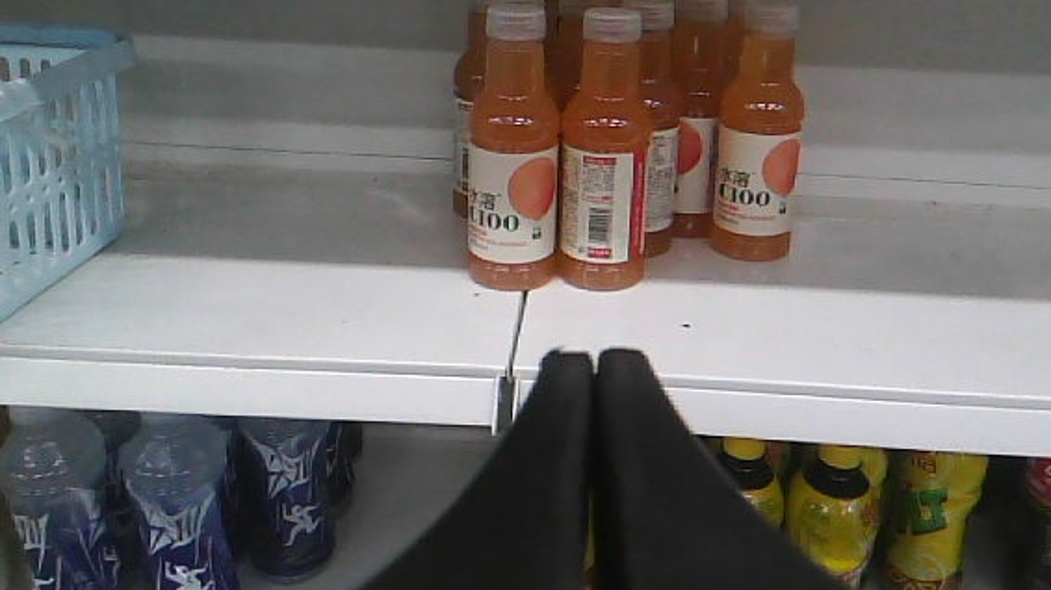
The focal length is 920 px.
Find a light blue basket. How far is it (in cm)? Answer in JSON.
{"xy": [60, 119], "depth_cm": 60.0}
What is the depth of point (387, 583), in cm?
6.8
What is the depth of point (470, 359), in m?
0.566
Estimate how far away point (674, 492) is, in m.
0.083
